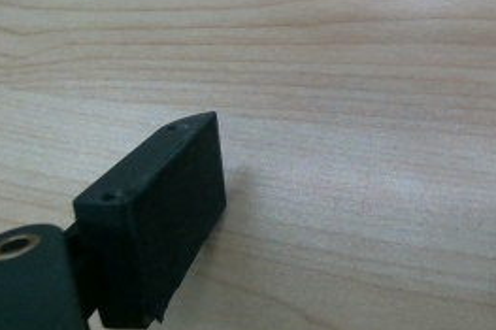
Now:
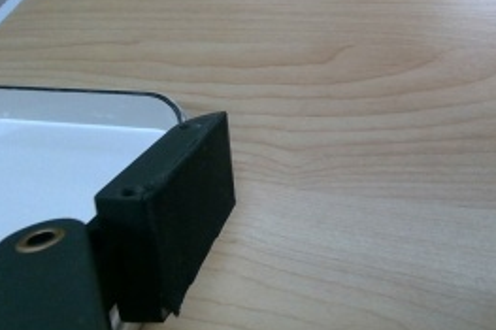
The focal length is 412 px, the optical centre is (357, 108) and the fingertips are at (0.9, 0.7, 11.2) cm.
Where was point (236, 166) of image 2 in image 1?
out of view
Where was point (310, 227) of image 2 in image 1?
[15, 143]
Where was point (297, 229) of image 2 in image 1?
out of view
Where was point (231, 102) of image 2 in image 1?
out of view
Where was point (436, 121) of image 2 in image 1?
[239, 2]
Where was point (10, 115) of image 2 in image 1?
out of view
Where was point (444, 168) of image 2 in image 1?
[233, 64]
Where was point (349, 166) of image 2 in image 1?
[99, 59]
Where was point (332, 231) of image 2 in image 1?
[47, 148]
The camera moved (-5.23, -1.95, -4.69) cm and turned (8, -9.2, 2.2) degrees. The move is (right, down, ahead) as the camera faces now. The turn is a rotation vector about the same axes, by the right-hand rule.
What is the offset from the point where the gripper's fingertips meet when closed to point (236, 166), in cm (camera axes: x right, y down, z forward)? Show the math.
Same point in image 1: out of view, so can't triangulate
Estimated depth ≈ 18.7 cm
Right of the camera = (x - centre x) · depth / focal length = (236 - 357) · 18.7 / 412 = -5.5 cm
Down from the camera = (y - centre y) · depth / focal length = (166 - 108) · 18.7 / 412 = 2.6 cm
From the fingertips = (right, down, depth) - fingertips = (-5.5, 2.6, 18.7) - (0.9, 0.7, 11.2) = (-6.4, 1.9, 7.5) cm
Would closing now pinch that exact spot? no
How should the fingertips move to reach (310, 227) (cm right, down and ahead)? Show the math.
Same point in image 1: (15, 143)
Lens distortion: small
Corrected for the turn = (15, 143) rotated by (-8, 9.2, -2.2) degrees = (111, 206)
Parallax in x = 111 - 310 = -199 px
Pixels from centre = 111 - 357 = -246 px
Depth = (focal length · move right - pixels from centre · move ahead) / parallax = (412 · (-5.23) - (-246) · (-4.69)) / (-199) = (-2154.76 - 1153.74) / (-199) = -3308.5 / (-199) = 16.6 cm
Right of the camera = (x - centre x) · depth / focal length = (310 - 357) · 16.6 / 412 = -1.9 cm
Down from the camera = (y - centre y) · depth / focal length = (227 - 108) · 16.6 / 412 = 4.8 cm
From the fingertips = (right, down, depth) - fingertips = (-1.9, 4.8, 16.6) - (0.9, 0.7, 11.2) = (-2.8, 4.1, 5.4) cm
Would closing now pinch that exact spot? no
